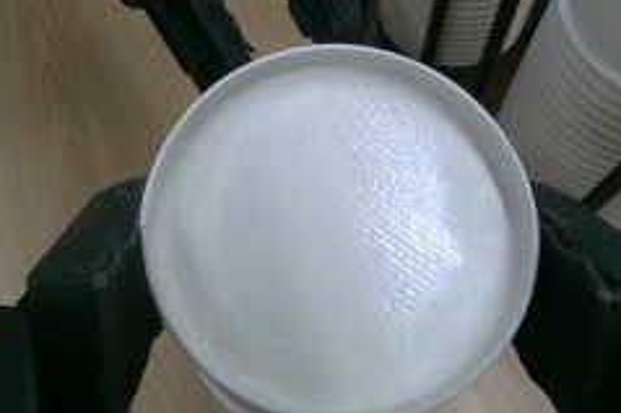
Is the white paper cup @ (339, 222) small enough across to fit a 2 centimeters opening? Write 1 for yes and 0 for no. 0
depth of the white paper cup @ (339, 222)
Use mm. around 83 millimeters
